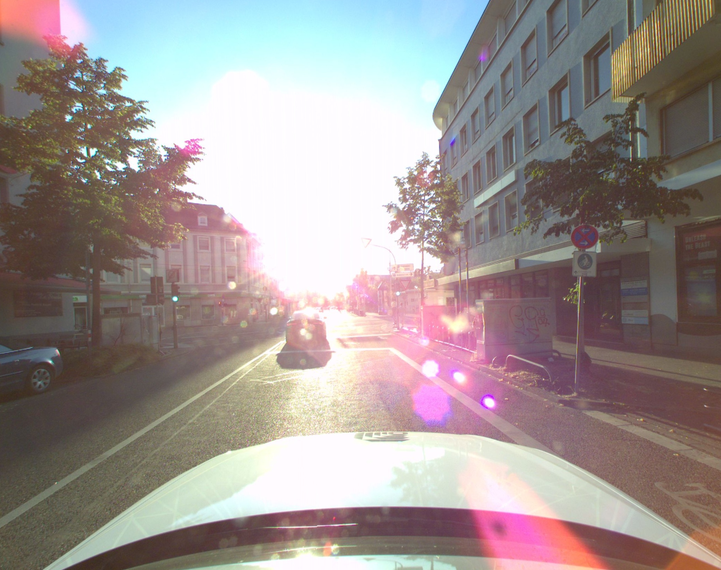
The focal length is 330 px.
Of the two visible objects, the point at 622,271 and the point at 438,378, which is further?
the point at 622,271

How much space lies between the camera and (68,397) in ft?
22.1

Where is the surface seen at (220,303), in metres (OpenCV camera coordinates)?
(-15.94, 2.24, 38.66)

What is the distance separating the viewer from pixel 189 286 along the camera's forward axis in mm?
39295

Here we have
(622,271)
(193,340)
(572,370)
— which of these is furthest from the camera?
(193,340)

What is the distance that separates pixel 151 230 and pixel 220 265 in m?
32.6

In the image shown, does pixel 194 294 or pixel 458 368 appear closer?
pixel 458 368

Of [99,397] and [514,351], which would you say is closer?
[99,397]

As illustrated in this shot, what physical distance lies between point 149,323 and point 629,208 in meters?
14.9

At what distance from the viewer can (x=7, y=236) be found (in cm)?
1196

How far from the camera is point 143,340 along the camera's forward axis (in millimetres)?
12522

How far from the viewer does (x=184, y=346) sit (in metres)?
16.6

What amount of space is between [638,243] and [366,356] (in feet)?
27.5

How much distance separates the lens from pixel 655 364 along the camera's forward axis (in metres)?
6.86

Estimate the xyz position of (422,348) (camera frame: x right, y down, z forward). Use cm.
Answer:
(234, 233, 1208)

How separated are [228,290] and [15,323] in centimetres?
2961

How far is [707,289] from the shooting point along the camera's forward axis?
7587 mm

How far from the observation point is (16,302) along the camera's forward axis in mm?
12102

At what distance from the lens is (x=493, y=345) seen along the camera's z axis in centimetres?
860

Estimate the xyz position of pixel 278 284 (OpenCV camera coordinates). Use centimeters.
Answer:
(-1591, 8, 6548)

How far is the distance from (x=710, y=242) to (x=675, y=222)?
3.44ft

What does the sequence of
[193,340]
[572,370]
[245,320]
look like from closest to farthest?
[572,370], [193,340], [245,320]

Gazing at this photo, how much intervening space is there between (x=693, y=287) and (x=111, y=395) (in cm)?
1350
